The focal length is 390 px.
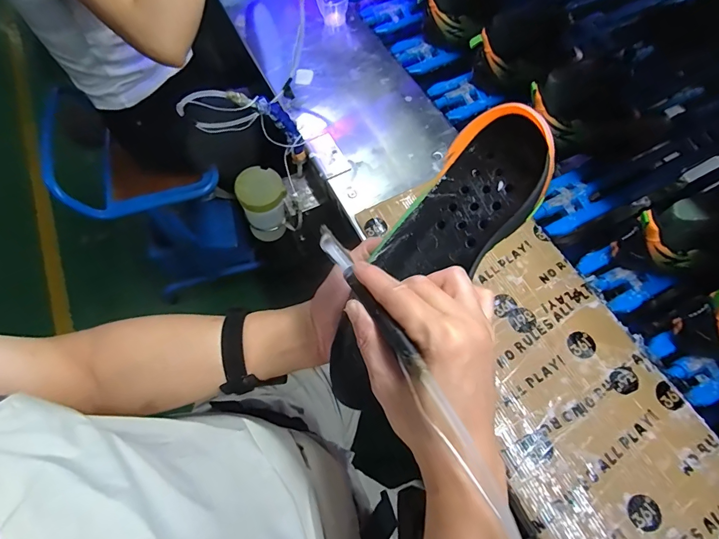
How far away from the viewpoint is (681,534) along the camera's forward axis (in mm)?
419

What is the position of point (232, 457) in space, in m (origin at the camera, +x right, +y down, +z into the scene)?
(-0.103, 0.153, 0.316)

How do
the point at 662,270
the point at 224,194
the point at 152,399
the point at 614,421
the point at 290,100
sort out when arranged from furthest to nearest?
the point at 224,194 → the point at 290,100 → the point at 662,270 → the point at 614,421 → the point at 152,399

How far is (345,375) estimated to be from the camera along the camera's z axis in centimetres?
31.9

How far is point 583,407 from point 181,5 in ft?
2.443

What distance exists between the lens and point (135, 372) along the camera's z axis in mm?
360

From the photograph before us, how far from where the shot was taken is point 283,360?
37.8cm

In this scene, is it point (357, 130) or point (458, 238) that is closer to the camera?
point (458, 238)

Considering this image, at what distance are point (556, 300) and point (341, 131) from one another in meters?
0.443

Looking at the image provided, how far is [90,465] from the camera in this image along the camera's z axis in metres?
0.222

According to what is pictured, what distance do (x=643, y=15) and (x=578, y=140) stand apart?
46.5 centimetres

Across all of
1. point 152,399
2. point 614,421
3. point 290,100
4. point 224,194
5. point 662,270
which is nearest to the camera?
point 152,399

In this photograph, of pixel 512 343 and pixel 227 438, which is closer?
pixel 227 438

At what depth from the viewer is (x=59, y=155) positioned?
1.569 metres

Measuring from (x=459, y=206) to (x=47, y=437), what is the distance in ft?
1.066

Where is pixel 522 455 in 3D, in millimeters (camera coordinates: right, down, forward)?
(189, 216, 451)

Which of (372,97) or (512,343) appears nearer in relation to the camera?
(512,343)

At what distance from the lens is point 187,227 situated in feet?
3.993

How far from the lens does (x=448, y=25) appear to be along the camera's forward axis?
757mm

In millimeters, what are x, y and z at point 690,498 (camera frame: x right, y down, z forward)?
(366, 254, 431)

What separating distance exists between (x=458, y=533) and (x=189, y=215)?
120.9cm

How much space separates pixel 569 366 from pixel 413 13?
0.802 meters

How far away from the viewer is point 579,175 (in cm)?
67.5
